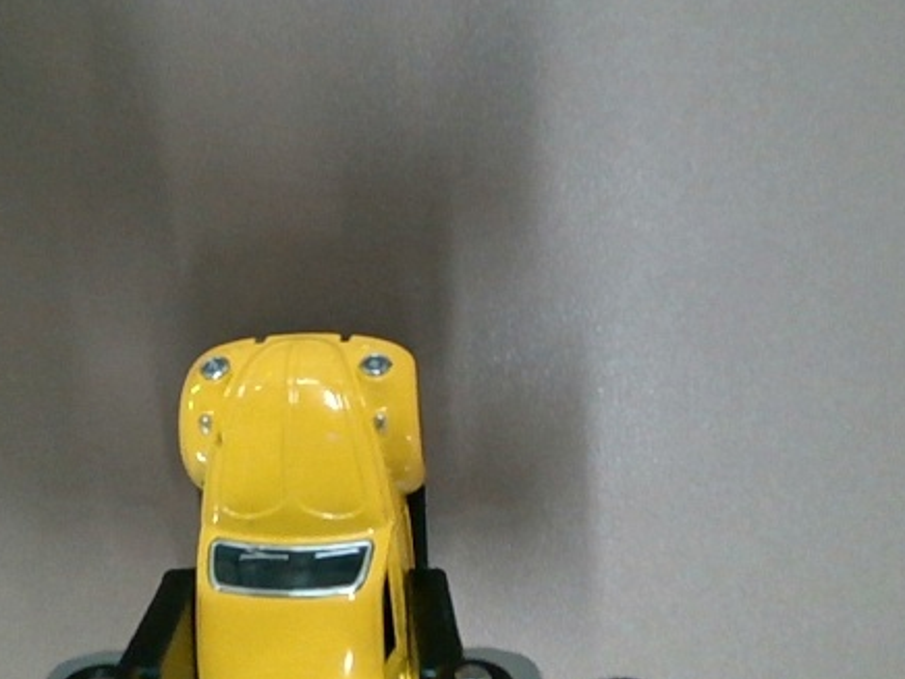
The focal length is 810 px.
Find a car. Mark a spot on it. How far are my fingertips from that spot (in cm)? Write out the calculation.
Where the fingertips would meet: at (307, 607), depth: about 16.4 cm
Car: at (297, 563), depth: about 13.1 cm
Ahead = object depth - fingertip depth = 13.1 - 16.4 = -3.3 cm
Right of the fingertips: about 0.1 cm
Down from the fingertips: about -1.9 cm
Distance = sqrt(ahead^2 + right^2 + down^2) = sqrt((-3.3)^2 + 0.1^2 + (-1.9)^2) = 3.8 cm
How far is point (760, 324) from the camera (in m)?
0.164
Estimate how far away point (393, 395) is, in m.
0.144
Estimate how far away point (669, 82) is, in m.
0.157
